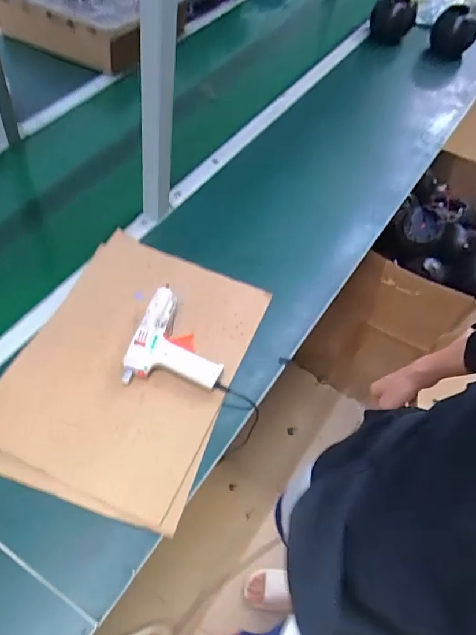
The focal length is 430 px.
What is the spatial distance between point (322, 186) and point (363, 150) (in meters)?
0.129

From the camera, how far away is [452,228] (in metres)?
1.333

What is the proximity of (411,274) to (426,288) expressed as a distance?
0.169 feet

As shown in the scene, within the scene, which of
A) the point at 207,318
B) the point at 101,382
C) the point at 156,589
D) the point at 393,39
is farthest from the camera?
the point at 393,39

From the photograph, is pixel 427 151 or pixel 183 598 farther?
pixel 427 151

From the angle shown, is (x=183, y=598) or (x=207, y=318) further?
(x=183, y=598)

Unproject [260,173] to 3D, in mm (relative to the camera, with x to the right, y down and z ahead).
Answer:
(42, -351, 1325)

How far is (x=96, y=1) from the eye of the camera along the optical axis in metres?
1.389

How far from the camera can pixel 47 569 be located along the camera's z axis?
48.1 cm

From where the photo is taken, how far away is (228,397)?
705 mm

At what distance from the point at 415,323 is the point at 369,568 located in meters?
1.070

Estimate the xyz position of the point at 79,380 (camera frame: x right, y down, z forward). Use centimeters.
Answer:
(-26.1, 10.8, 66.6)

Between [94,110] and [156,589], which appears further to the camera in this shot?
[94,110]

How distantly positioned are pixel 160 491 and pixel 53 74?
1248mm

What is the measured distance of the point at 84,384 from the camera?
0.668 m

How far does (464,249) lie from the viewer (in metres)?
1.320

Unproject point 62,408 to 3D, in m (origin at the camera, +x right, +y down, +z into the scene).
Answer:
(-0.279, 0.147, 0.632)

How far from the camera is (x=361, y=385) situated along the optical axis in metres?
1.582

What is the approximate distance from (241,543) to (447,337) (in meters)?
0.857

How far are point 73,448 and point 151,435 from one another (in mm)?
125

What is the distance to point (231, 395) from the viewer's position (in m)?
0.708

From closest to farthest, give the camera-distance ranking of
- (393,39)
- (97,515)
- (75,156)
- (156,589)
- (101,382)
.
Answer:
(97,515) → (101,382) → (156,589) → (75,156) → (393,39)

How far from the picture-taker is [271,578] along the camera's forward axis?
1118 mm
